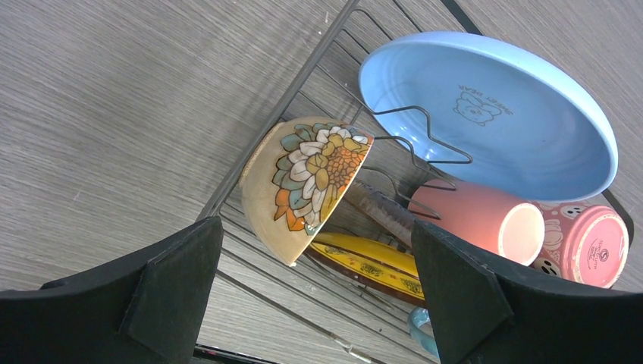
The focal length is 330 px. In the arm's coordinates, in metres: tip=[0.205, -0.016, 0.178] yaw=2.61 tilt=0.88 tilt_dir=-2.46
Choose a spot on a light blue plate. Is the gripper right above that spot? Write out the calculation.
Light blue plate: pixel (514, 113)
Spot straight below the gripper: (282, 208)
Error right in the image ≈ 0.176 m
Error up in the image ≈ 0.063 m
Image right, in the arm's axes = (cos(yaw), sin(yaw)) = (cos(2.61), sin(2.61)) = (-0.862, 0.507)
Image up, in the arm's axes = (-sin(yaw), cos(yaw)) = (-0.507, -0.862)
Move = error right · image right + error up · image up = 0.176 · (-0.862, 0.507) + 0.063 · (-0.507, -0.862) = (-0.184, 0.035) m
Goal = tip + move = (0.205, -0.016) + (-0.184, 0.035) = (0.021, 0.019) m
Length of the move = √((-0.184)² + 0.035²) = 0.187 m
Lined up (within 0.02 m)? 0.187 ≥ 0.02, so no
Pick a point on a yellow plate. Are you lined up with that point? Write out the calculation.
Yellow plate: pixel (356, 265)
Spot straight below the gripper: (282, 208)
Error right in the image ≈ 0.101 m
Error up in the image ≈ -0.074 m
Image right, in the arm's axes = (cos(yaw), sin(yaw)) = (cos(2.61), sin(2.61)) = (-0.862, 0.507)
Image up, in the arm's axes = (-sin(yaw), cos(yaw)) = (-0.507, -0.862)
Move = error right · image right + error up · image up = 0.101 · (-0.862, 0.507) + (-0.074) · (-0.507, -0.862) = (-0.050, 0.115) m
Goal = tip + move = (0.205, -0.016) + (-0.050, 0.115) = (0.155, 0.099) m
Length of the move = √((-0.050)² + 0.115²) = 0.125 m
Lined up (within 0.02 m)? 0.125 ≥ 0.02, so no
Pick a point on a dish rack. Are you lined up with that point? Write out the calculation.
Dish rack: pixel (338, 30)
Spot straight below the gripper: (282, 208)
Error right in the image ≈ 0.090 m
Error up in the image ≈ 0.155 m
Image right, in the arm's axes = (cos(yaw), sin(yaw)) = (cos(2.61), sin(2.61)) = (-0.862, 0.507)
Image up, in the arm's axes = (-sin(yaw), cos(yaw)) = (-0.507, -0.862)
Move = error right · image right + error up · image up = 0.090 · (-0.862, 0.507) + 0.155 · (-0.507, -0.862) = (-0.156, -0.088) m
Goal = tip + move = (0.205, -0.016) + (-0.156, -0.088) = (0.049, -0.104) m
Length of the move = √((-0.156)² + (-0.088)²) = 0.179 m
Lined up (within 0.02 m)? 0.179 ≥ 0.02, so no
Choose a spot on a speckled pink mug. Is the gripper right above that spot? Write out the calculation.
Speckled pink mug: pixel (585, 246)
Spot straight below the gripper: (282, 208)
Error right in the image ≈ 0.272 m
Error up in the image ≈ -0.048 m
Image right, in the arm's axes = (cos(yaw), sin(yaw)) = (cos(2.61), sin(2.61)) = (-0.862, 0.507)
Image up, in the arm's axes = (-sin(yaw), cos(yaw)) = (-0.507, -0.862)
Move = error right · image right + error up · image up = 0.272 · (-0.862, 0.507) + (-0.048) · (-0.507, -0.862) = (-0.210, 0.179) m
Goal = tip + move = (0.205, -0.016) + (-0.210, 0.179) = (-0.005, 0.163) m
Length of the move = √((-0.210)² + 0.179²) = 0.276 m
Lined up (within 0.02 m)? 0.276 ≥ 0.02, so no
